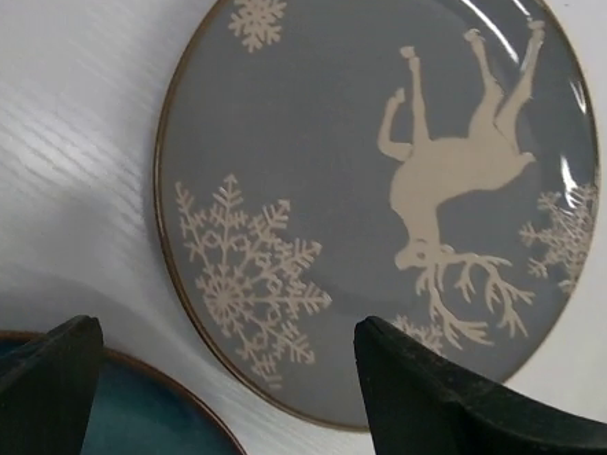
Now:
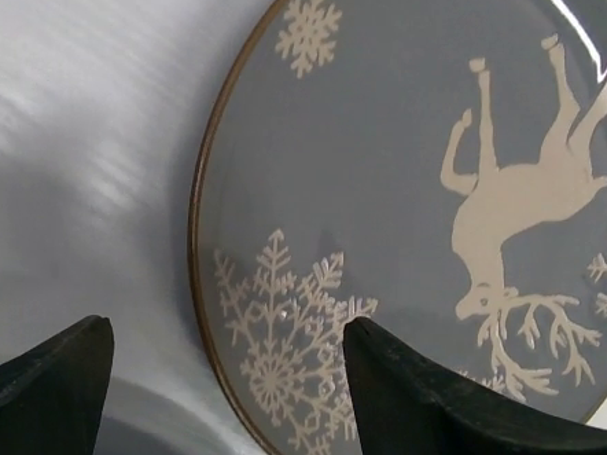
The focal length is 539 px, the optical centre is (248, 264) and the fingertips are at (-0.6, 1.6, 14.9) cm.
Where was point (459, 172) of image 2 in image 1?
[395, 141]
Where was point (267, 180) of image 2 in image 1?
[222, 133]
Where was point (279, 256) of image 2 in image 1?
[233, 196]
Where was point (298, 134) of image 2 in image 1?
[250, 98]
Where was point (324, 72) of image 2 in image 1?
[272, 50]
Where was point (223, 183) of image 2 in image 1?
[184, 133]
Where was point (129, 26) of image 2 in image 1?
[120, 13]
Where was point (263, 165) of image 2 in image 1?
[219, 121]
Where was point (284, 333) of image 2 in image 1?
[237, 261]
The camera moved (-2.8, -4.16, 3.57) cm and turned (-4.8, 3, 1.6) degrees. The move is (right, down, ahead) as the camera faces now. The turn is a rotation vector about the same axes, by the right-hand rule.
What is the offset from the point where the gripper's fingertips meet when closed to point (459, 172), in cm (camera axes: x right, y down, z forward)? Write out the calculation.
Same point in image 1: (395, 141)
Lens distortion: small
With the camera's turn undone = (395, 141) rotated by (4.8, -3, -1.6) degrees = (364, 91)
Disparity in x = 364 - 459 = -95 px
Pixels from centre = 364 - 248 = 116 px
Depth = (focal length * move right - pixels from centre * move ahead) / disparity = (539 * (-2.8) - 116 * 3.57) / (-95) = (-1509.2 - 414.12) / (-95) = -1923.32 / (-95) = 20.2 cm
Right of the camera = (x - centre x) * depth / focal length = (459 - 248) * 20.2 / 539 = 7.9 cm
Down from the camera = (y - centre y) * depth / focal length = (172 - 264) * 20.2 / 539 = -3.4 cm
From the fingertips = (right, down, depth) - fingertips = (7.9, -3.4, 20.2) - (-0.6, 1.6, 14.9) = (8.5, -5.0, 5.3) cm
Between the fingers? no
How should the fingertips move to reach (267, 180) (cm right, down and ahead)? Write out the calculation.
Same point in image 1: (222, 133)
Lens distortion: small
With the camera's turn undone = (222, 133) rotated by (4.8, -3, -1.6) degrees = (188, 85)
Disparity in y = 85 - 180 = -95 px
Pixels from centre = 85 - 264 = -179 px
Depth = (focal length * move down - pixels from centre * move ahead) / disparity = (539 * (-4.16) - (-179) * 3.57) / (-95) = (-2242.24 - (-639.03)) / (-95) = -1603.21 / (-95) = 16.9 cm
Right of the camera = (x - centre x) * depth / focal length = (267 - 248) * 16.9 / 539 = 0.6 cm
Down from the camera = (y - centre y) * depth / focal length = (180 - 264) * 16.9 / 539 = -2.6 cm
From the fingertips = (right, down, depth) - fingertips = (0.6, -2.6, 16.9) - (-0.6, 1.6, 14.9) = (1.2, -4.2, 2.0) cm
Between the fingers? no
